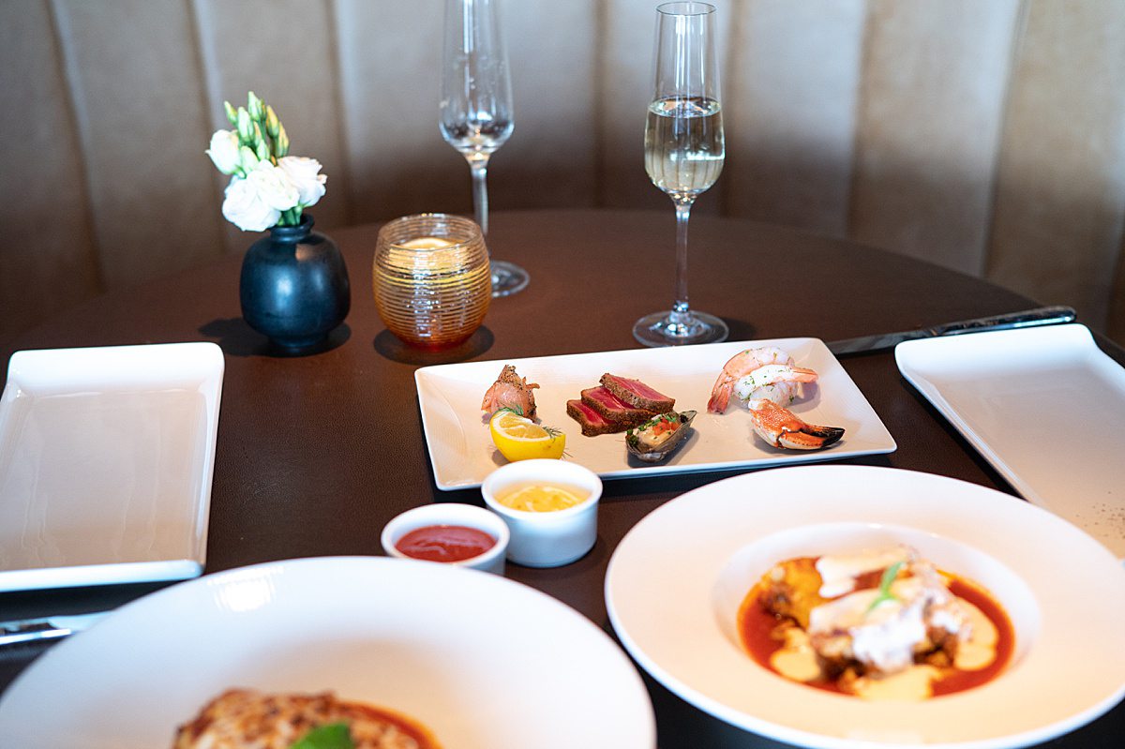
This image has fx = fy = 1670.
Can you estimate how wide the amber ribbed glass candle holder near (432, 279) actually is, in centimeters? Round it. 8 centimeters
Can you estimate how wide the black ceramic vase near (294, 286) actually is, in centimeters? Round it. 7 centimeters
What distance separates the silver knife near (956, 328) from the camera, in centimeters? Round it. 115 centimeters
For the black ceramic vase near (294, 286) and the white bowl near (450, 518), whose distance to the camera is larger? the black ceramic vase
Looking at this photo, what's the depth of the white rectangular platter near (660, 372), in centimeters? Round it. 111 centimeters
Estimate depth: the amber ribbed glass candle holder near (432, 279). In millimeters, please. 1134 millimeters
